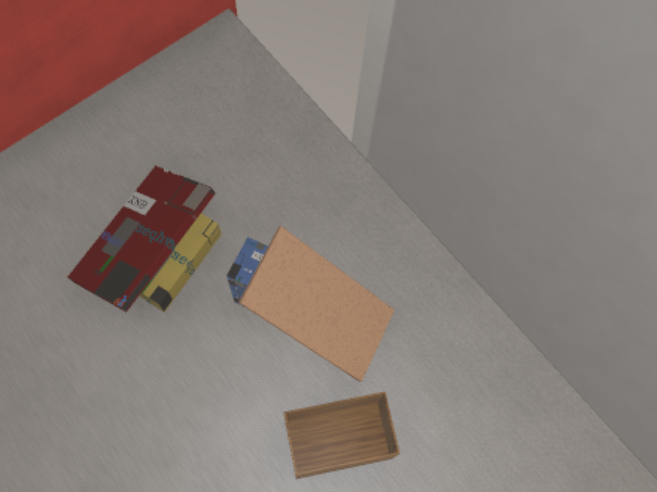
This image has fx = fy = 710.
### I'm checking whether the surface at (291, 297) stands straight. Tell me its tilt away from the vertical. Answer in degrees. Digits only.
55

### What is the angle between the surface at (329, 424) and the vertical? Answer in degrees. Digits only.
90

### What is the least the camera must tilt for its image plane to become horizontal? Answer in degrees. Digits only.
22

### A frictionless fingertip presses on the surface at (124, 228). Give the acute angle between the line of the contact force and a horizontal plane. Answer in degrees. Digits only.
67

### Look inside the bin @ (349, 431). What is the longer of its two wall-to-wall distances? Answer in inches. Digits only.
4

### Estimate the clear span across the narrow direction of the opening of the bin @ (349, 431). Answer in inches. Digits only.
2

